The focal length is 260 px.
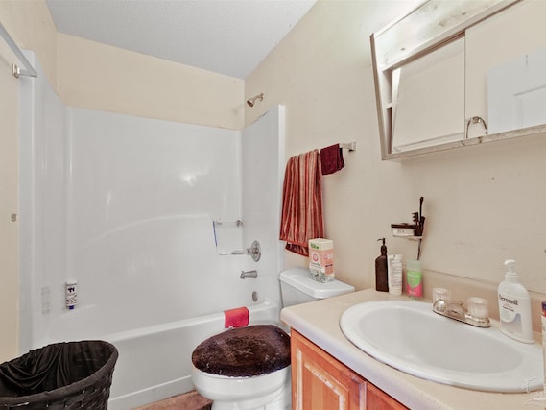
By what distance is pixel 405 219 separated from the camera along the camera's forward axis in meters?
1.07

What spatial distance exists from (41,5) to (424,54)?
6.79 feet

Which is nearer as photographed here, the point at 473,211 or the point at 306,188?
the point at 473,211

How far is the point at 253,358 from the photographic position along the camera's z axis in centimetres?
113

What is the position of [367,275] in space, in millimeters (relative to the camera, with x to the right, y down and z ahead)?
(440, 325, 1233)

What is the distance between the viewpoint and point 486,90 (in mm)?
812

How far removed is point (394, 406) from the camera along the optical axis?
1.87 ft

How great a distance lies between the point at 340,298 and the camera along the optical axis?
1062mm

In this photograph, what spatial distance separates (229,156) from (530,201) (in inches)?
81.4

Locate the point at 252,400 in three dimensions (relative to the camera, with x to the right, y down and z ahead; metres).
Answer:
(-0.09, 0.82, 1.10)

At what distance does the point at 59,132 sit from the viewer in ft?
5.68

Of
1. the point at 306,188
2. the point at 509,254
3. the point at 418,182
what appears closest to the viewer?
the point at 509,254

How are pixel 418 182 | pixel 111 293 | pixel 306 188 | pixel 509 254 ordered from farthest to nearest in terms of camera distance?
pixel 111 293, pixel 306 188, pixel 418 182, pixel 509 254

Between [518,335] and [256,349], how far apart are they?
925 millimetres

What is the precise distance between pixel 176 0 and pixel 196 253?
69.8 inches

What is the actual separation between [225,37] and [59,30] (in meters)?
1.16

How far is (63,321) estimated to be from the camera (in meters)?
1.70

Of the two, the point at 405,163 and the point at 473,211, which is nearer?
the point at 473,211

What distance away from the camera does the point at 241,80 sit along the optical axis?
2528 millimetres

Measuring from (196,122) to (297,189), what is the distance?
130 centimetres

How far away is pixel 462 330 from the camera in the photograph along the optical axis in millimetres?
780

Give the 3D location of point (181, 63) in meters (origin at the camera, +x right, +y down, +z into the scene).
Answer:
(-0.79, -1.22, 2.26)
